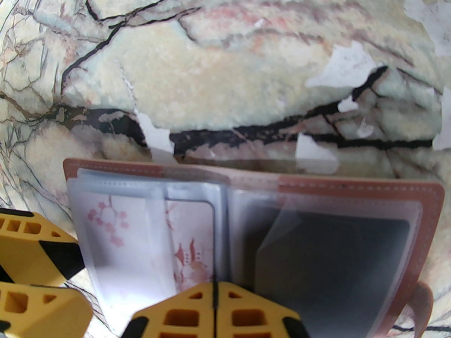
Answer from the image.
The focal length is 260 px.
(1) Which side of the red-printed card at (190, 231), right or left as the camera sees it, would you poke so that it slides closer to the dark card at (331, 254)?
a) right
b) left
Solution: b) left
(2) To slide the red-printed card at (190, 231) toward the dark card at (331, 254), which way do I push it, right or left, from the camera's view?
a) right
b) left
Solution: a) right
